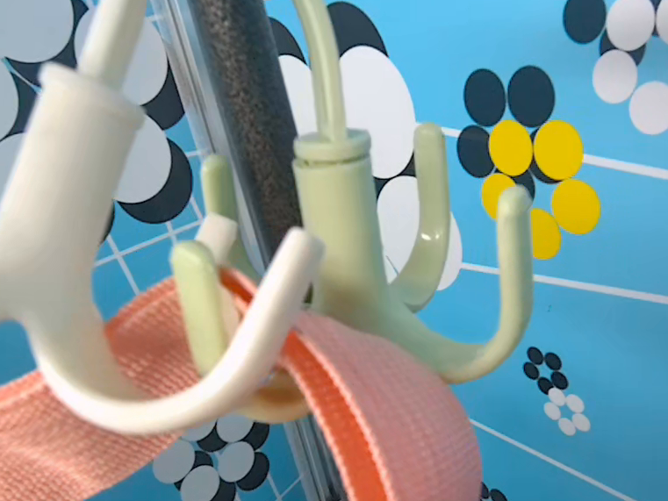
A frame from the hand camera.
The z-distance from the camera to point (621,241) is 336 mm.
The estimated depth of point (245,338) from the camera is 87 mm.
In camera coordinates, point (563,227) has a depth of 362 mm.
Point (182,61) and point (42,49) sit about 114 mm from each other.
The real-world distance between point (621,241) and point (563,227) is approximately 37 mm.
Point (520,125) lies at roughly 365 mm from the camera.
The distance from the camera to point (182,61) comes out to 580 mm.
Measured from the camera, point (42,49) sits behind point (577,212) by 168 mm.
